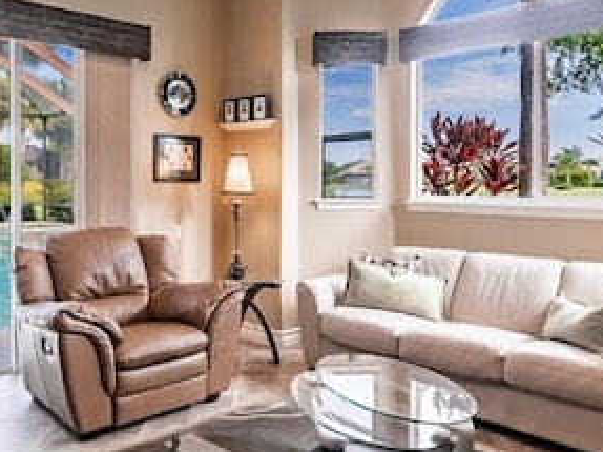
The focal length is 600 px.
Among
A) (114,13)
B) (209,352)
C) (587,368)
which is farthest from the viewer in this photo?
(114,13)

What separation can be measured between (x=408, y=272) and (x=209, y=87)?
91.1 inches

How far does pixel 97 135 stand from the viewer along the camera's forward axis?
4358 millimetres

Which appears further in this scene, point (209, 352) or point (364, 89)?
point (364, 89)

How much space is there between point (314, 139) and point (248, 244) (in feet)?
3.32

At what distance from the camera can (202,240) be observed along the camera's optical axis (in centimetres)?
508

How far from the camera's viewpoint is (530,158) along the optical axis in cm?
429

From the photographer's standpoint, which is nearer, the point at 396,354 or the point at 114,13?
the point at 396,354

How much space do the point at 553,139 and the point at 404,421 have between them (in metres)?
2.53

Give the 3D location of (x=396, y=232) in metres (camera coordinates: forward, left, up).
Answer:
(4.83, -0.72, -0.04)

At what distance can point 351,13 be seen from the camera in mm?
4731

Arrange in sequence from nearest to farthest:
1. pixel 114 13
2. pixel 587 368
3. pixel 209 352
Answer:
1. pixel 587 368
2. pixel 209 352
3. pixel 114 13

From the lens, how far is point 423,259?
4280 mm

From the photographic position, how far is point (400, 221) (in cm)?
480

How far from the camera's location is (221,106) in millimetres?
5094

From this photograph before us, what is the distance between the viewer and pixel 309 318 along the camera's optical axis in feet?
13.3

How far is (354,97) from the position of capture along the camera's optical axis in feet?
16.0

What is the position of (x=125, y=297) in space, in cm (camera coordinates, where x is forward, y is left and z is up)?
(375, 113, -45)

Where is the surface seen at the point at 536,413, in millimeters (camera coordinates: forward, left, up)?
(3150, -1140, -911)

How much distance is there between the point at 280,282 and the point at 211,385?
47.1 inches

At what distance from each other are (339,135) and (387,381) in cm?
245

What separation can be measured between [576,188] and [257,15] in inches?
106

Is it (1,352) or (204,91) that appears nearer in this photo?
(1,352)
